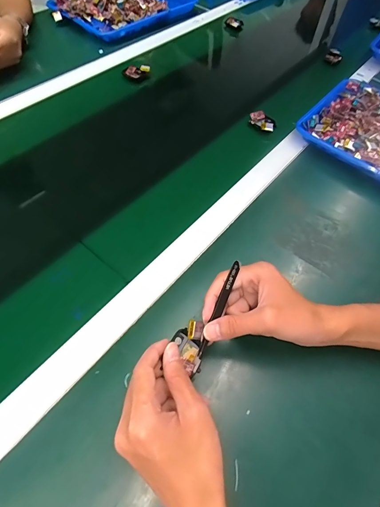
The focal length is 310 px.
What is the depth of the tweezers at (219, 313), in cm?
32.9
